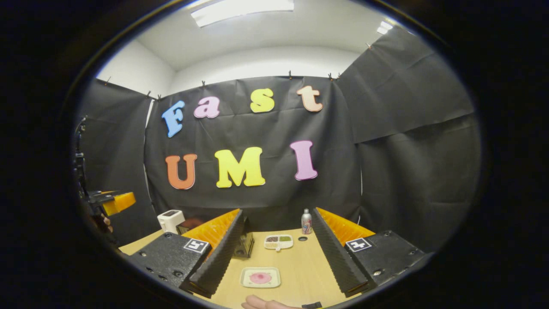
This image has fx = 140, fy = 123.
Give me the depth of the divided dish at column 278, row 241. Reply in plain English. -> The distance from the camera to the divided dish at column 278, row 241 is 620 millimeters.
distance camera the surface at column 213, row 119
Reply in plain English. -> From where the picture was taken, the surface at column 213, row 119 is about 939 millimeters away.
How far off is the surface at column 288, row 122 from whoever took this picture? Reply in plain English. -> In this image, the depth of the surface at column 288, row 122 is roughly 942 millimeters.
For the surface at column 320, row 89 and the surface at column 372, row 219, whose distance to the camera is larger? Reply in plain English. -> Comparing the surface at column 320, row 89 with the surface at column 372, row 219, the object at greater depth is the surface at column 320, row 89.
